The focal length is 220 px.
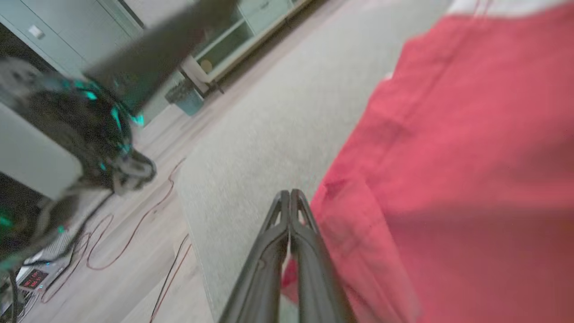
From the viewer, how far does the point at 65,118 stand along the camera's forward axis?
0.078 m

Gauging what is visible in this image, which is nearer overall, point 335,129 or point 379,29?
point 335,129

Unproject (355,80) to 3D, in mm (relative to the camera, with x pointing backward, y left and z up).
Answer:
(-250, -78, 113)

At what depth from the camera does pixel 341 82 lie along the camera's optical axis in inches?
10.46

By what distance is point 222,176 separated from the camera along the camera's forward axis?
301mm

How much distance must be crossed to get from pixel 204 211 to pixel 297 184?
0.483 ft

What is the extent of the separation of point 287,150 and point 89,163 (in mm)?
176

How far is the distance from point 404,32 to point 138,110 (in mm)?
310

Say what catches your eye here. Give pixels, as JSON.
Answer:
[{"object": "red garment", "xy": [448, 135]}]

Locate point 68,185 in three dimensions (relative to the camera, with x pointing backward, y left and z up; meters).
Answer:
(-0.079, 0.081, -0.002)

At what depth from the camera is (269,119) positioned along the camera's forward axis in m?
0.320

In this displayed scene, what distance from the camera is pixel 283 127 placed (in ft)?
0.911

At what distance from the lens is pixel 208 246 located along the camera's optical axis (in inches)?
9.43

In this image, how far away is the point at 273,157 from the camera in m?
0.249

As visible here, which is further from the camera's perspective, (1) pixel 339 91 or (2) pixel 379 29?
(2) pixel 379 29

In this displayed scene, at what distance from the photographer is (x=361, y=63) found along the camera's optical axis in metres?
0.269

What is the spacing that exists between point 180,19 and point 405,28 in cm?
29.6

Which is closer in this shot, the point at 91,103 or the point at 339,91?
the point at 91,103
